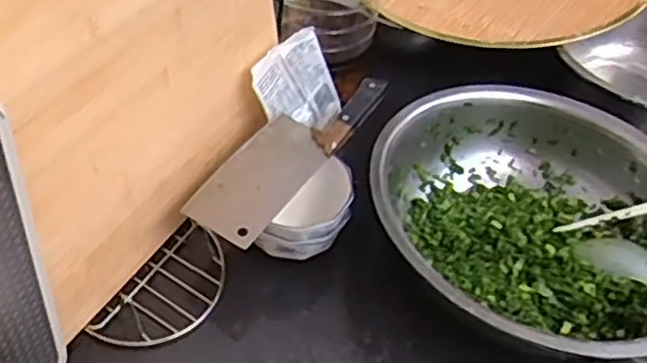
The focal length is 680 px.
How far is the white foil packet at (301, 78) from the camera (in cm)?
84.2
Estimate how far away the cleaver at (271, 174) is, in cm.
74.9
